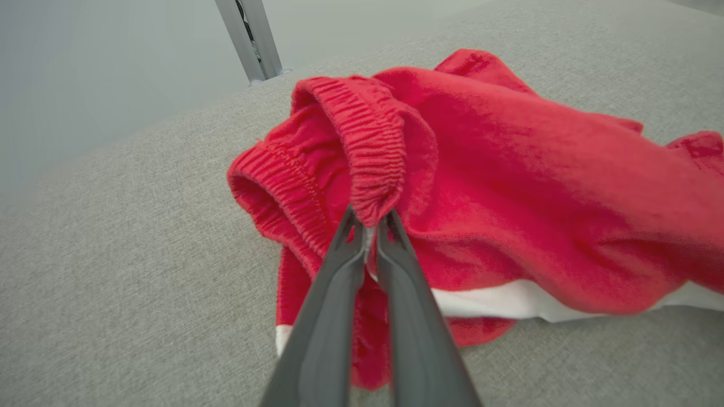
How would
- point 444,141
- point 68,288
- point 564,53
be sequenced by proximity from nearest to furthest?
point 444,141 → point 68,288 → point 564,53

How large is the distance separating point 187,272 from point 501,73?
227mm

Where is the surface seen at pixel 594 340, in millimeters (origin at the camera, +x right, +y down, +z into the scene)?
(100, 63, 113)

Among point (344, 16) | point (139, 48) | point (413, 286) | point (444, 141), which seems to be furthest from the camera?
point (344, 16)

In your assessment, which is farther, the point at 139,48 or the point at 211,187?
the point at 139,48

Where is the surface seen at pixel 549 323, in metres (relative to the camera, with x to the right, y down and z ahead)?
(0.083, 0.057, 0.118)

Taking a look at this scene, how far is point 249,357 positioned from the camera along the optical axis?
11.8cm

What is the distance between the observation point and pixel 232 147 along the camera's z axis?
0.693ft

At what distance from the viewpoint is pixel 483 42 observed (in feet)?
0.976

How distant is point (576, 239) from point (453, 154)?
56mm

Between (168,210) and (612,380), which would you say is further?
(168,210)

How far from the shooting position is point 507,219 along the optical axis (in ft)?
0.348

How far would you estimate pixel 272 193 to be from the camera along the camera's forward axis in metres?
0.104

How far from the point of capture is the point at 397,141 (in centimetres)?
9.2

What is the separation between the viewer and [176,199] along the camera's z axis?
0.596 feet

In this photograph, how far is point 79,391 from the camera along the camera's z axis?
0.113m

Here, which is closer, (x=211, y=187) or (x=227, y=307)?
(x=227, y=307)

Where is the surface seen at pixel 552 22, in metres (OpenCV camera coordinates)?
(0.234, -0.209, 0.324)

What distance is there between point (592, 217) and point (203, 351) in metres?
0.168

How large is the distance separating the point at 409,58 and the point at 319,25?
14.99 inches

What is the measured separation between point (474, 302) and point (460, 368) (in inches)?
2.60

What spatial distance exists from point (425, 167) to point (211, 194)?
0.470 feet

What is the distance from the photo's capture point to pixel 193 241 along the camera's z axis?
0.158 metres
